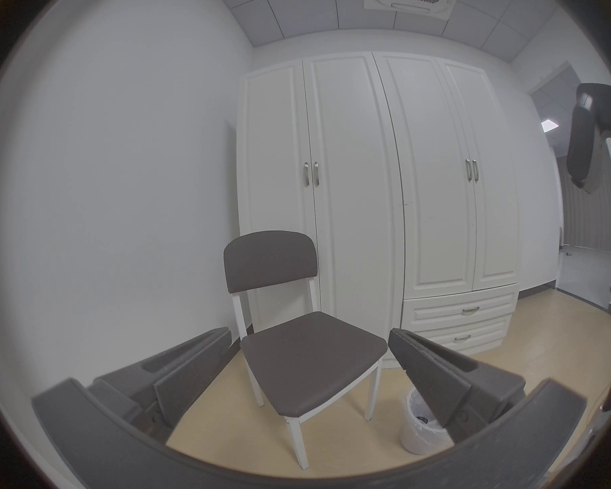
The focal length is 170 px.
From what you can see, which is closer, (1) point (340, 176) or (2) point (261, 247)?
(2) point (261, 247)

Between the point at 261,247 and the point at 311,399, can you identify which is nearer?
the point at 311,399

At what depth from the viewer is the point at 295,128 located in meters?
0.755

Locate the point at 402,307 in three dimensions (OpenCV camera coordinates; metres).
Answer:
(0.467, 0.306, 0.744)

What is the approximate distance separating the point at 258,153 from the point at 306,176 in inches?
11.17

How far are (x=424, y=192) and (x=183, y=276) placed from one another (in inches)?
47.03

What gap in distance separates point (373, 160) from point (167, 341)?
1.218m

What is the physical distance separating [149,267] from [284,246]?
22.48 inches

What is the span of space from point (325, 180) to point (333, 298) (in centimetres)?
55.4

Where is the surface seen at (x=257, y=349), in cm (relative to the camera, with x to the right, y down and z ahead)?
(-15.5, 33.4, 49.2)

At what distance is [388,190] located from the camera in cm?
70.5

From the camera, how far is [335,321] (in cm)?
65.4

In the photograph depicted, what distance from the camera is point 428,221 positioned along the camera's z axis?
68.1cm

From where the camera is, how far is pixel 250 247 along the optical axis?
60.8cm

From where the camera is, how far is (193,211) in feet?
2.671

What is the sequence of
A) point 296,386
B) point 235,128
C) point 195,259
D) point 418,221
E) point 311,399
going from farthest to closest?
1. point 235,128
2. point 195,259
3. point 418,221
4. point 296,386
5. point 311,399

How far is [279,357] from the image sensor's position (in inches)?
17.90

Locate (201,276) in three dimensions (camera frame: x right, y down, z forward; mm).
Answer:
(-564, 172, 855)

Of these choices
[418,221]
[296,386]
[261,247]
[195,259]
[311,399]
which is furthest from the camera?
[195,259]

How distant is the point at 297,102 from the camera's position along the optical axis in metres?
0.735

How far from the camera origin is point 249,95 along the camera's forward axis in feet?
2.559

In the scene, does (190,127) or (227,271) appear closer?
(227,271)

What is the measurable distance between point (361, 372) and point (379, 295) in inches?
17.43
